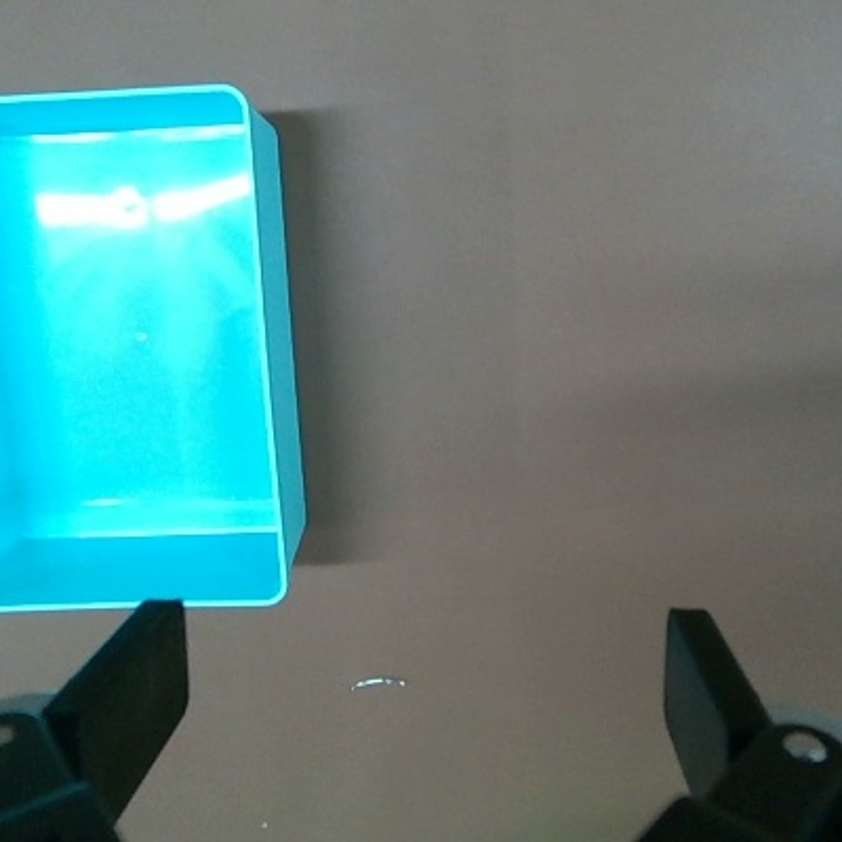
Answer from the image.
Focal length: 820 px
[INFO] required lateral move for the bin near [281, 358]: Left
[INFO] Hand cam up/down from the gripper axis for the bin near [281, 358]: Up
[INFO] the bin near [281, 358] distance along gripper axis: 38 centimetres
